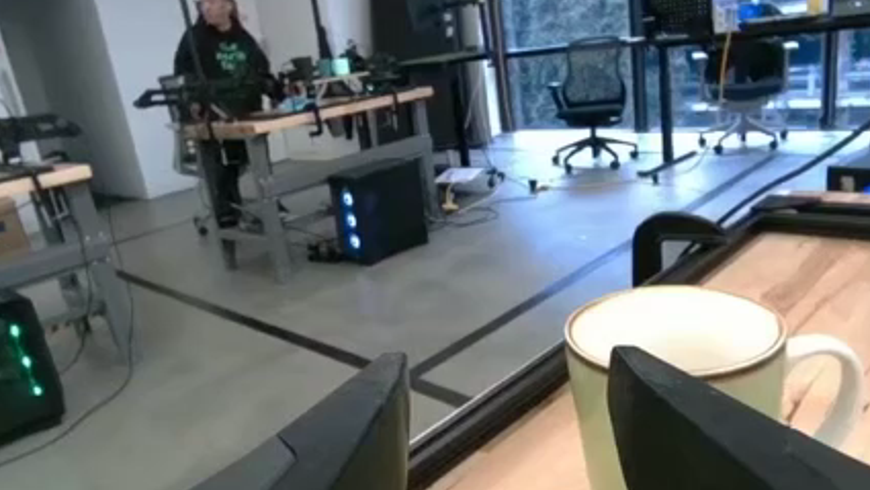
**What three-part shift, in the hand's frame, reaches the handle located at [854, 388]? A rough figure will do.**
19 cm right / 12 cm down / 19 cm forward

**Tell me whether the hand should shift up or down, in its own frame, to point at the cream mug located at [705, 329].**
down

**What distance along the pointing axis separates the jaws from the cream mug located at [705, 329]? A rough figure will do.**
16 cm

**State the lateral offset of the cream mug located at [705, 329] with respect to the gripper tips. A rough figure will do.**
10 cm right

